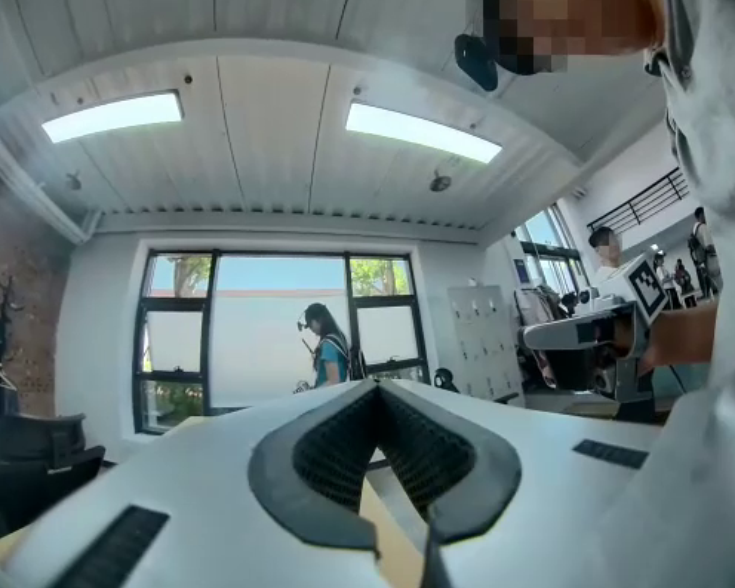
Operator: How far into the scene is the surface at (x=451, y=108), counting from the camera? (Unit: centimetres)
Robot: 134.2 cm
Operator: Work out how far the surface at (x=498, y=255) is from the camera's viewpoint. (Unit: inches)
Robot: 139.7 in
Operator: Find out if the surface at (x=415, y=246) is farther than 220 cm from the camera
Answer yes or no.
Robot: yes
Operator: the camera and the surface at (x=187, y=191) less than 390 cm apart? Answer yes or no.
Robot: yes
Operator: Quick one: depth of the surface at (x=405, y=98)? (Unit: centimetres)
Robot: 126.1 cm
